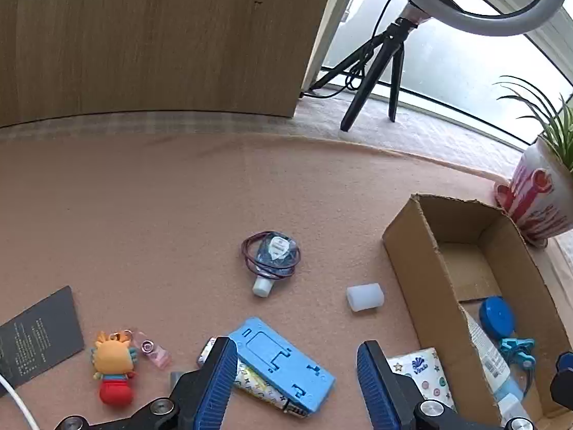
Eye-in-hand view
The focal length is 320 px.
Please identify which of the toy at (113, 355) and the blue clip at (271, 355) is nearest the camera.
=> the toy
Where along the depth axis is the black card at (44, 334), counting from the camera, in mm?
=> approx. 169 mm
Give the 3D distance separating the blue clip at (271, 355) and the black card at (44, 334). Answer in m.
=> approx. 0.17 m
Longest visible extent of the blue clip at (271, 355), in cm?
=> approx. 8 cm
